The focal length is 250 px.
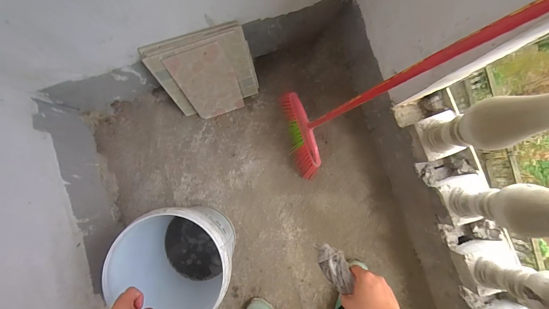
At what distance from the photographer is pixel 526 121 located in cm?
46.4

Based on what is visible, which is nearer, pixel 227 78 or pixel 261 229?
pixel 227 78

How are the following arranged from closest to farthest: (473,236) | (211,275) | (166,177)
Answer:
(473,236) < (211,275) < (166,177)

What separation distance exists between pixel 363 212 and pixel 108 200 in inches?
39.97

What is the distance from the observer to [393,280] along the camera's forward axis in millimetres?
988

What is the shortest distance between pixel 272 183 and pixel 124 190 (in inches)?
24.20

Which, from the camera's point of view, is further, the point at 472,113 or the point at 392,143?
the point at 392,143

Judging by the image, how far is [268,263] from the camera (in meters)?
0.983

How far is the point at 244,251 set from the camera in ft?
3.239

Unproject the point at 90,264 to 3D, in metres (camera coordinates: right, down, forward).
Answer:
(-0.592, 0.354, 0.805)

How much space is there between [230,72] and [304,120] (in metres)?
0.308

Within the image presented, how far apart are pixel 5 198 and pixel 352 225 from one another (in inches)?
40.72

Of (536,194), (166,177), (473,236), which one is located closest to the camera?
(536,194)

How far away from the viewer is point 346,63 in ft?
3.351

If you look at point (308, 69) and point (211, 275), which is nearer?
point (211, 275)

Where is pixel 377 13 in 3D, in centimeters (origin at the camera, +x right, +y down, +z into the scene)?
(29.7, -40.5, 72.1)

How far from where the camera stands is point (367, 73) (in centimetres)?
90.7

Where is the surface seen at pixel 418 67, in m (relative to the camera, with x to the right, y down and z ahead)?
(0.260, -0.157, 0.453)

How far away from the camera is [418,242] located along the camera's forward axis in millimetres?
948

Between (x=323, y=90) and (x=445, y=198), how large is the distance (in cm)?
58.0

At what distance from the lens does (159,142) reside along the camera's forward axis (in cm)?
103.5

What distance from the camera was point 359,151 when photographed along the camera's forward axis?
1025 mm

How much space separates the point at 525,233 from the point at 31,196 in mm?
1174
